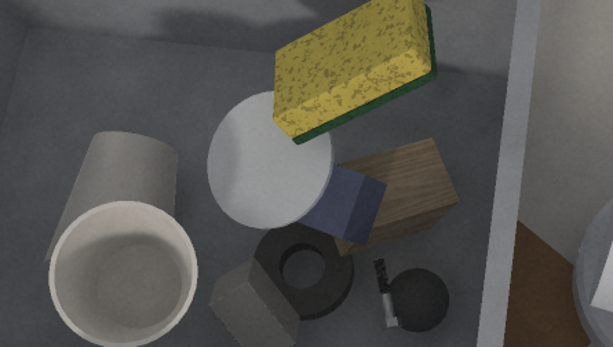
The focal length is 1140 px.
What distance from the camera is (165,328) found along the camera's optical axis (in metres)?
0.656

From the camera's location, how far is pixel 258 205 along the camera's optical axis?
72.3 cm

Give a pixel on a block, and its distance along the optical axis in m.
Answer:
(405,192), 0.745 m

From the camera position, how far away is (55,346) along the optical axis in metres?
0.812

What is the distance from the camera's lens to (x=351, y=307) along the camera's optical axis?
2.607 feet

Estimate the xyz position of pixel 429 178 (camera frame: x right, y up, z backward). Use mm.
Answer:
(81, -3, -753)

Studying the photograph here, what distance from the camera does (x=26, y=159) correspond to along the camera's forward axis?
0.860 m

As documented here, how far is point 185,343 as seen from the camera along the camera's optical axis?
801 mm

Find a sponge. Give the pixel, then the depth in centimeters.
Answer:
(354, 65), 66.3 centimeters

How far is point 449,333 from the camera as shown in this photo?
78.1 centimetres

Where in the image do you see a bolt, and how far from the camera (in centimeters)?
(386, 298), 75.3 centimeters

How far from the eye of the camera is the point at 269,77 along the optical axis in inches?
33.72
